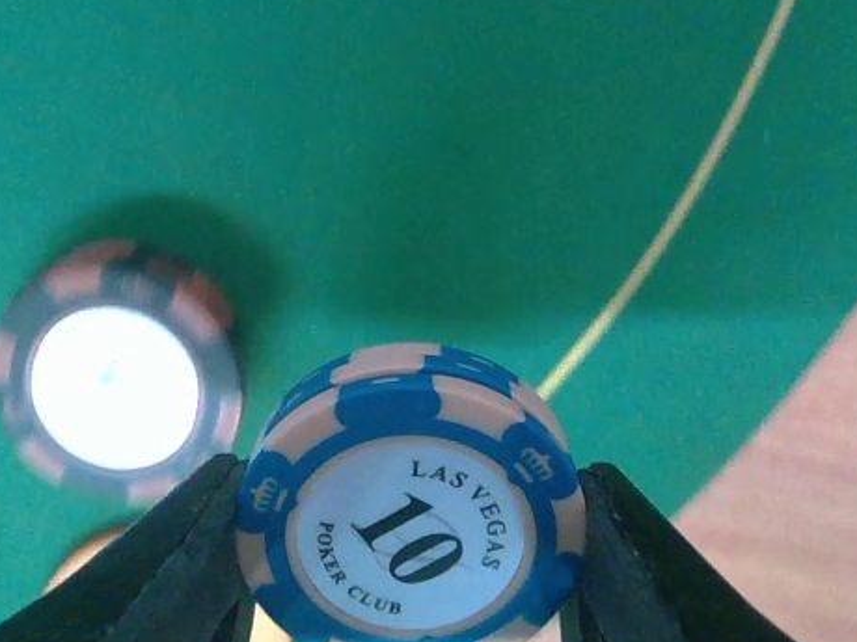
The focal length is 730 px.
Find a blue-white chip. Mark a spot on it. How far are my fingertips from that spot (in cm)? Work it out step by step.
Where the fingertips would meet: pixel (415, 501), depth ≈ 9.5 cm
Blue-white chip: pixel (412, 512), depth ≈ 8.0 cm
Forward = object depth − fingertip depth = 8.0 − 9.5 = -1.5 cm
Right of the fingertips ≈ 0.0 cm
Down from the fingertips ≈ -0.4 cm
Total distance = √(forward² + right² + down²) = √((-1.5)² + 0.0² + (-0.4)²) = 1.6 cm
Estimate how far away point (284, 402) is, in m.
0.084
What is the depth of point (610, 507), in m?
0.078
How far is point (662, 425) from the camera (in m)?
0.130
